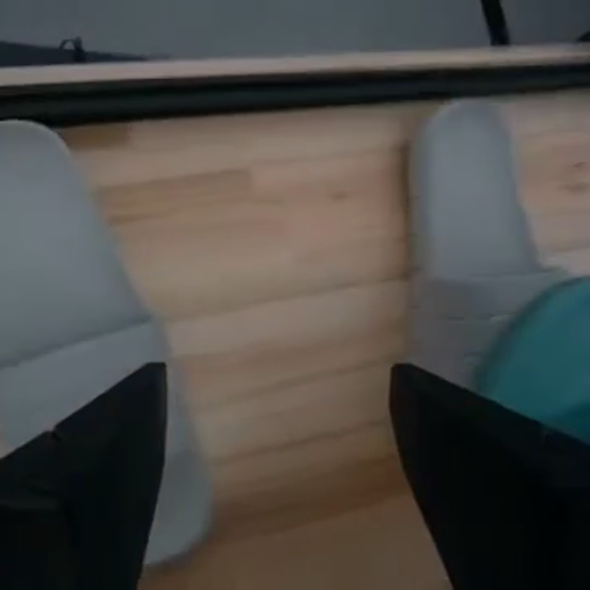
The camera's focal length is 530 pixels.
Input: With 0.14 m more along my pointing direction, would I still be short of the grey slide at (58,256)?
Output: Yes.
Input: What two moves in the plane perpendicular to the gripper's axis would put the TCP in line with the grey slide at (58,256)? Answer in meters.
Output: 0.108 m left, then 0.023 m down.
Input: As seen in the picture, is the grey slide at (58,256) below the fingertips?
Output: No.
